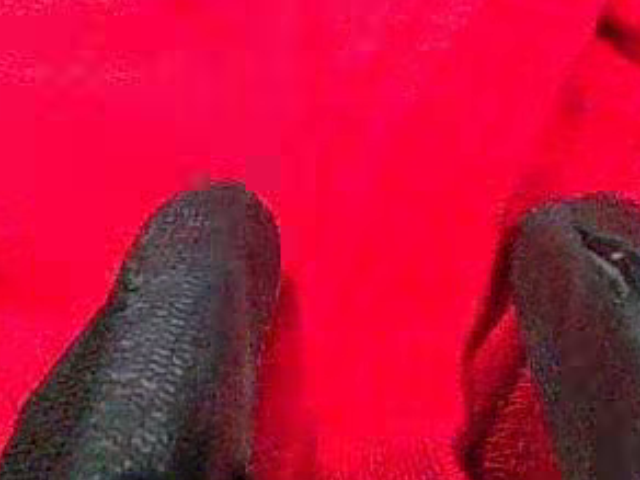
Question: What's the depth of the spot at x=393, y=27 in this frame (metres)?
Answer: I'd estimate 0.130m.

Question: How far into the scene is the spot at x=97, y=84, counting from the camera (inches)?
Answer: The depth is 5.1in.

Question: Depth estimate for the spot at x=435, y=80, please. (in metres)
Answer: About 0.118m.

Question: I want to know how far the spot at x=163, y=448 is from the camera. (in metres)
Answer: It's roughly 0.062m from the lens.

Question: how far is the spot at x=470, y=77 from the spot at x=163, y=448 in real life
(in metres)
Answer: About 0.072m, straight-line.

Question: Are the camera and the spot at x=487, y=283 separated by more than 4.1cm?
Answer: yes

